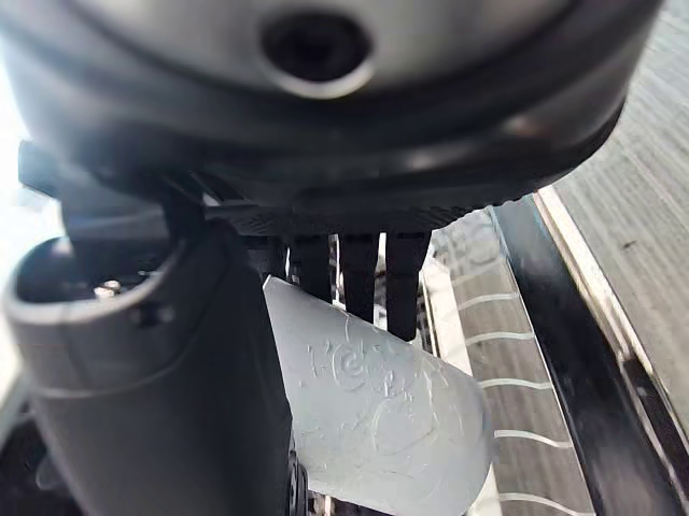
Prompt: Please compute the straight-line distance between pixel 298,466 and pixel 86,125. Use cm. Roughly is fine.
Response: 10

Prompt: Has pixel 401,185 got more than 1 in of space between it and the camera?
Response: yes

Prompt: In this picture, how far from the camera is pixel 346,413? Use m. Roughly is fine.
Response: 0.10

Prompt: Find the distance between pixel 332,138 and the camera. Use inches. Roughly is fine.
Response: 2

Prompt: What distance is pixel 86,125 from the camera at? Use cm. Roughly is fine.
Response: 4

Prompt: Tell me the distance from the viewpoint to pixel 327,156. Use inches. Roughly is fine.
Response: 2

